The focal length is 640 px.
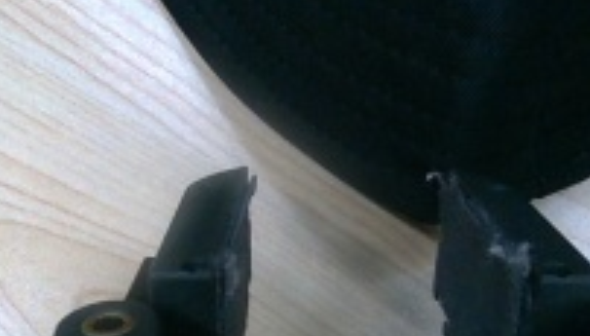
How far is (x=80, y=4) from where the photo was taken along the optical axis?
0.168 m

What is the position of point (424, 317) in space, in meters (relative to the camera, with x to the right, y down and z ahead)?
(0.029, 0.033, 0.141)

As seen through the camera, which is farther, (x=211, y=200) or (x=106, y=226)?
(x=106, y=226)

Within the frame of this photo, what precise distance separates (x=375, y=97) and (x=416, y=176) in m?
0.020

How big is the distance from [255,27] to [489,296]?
0.092 metres

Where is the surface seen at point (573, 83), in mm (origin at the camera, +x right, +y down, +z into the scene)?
(61, -19, 142)

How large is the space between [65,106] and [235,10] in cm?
4.8

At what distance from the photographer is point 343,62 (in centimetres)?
14.4

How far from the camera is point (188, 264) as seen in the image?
75mm

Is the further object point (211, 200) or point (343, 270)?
point (343, 270)

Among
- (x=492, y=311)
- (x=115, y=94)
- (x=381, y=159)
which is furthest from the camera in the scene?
(x=115, y=94)

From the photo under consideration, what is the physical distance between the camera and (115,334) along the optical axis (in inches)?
2.71

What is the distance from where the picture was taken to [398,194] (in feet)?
0.441

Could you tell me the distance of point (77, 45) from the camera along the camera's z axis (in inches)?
6.43

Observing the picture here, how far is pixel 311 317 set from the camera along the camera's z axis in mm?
140

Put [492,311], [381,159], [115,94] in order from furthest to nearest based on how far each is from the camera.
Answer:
1. [115,94]
2. [381,159]
3. [492,311]

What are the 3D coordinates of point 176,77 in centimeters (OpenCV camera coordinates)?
(-3.0, -2.3, 16.1)

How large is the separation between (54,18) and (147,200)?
2.25 inches

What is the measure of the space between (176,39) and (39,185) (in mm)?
51

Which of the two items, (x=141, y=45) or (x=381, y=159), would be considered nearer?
(x=381, y=159)

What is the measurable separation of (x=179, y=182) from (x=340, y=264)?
4.3 cm

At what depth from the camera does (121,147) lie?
0.153 metres

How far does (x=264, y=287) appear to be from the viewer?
142 mm
